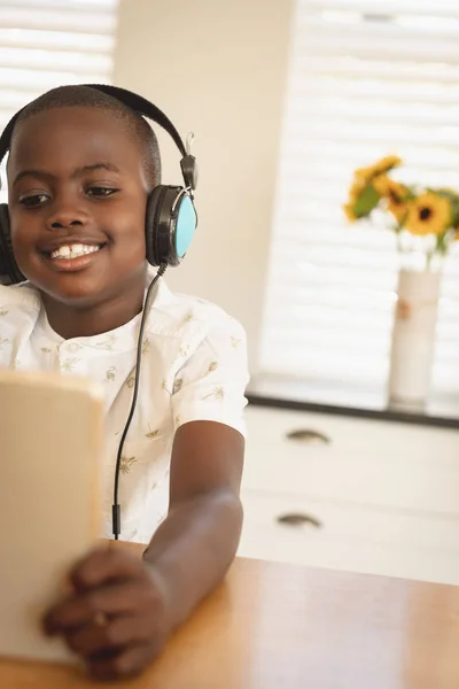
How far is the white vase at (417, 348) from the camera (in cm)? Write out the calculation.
Edge pixels: (420, 270), (405, 411)
Actual size ~ 34.1 cm
Size in the image = sqrt((420 - 405)**2 + (411 - 270)**2) = 142 px
Focal length ~ 950 px
Distance from the camera = focal length * actual size / size in the image = 950 * 34.1 / 142 = 228.1 cm
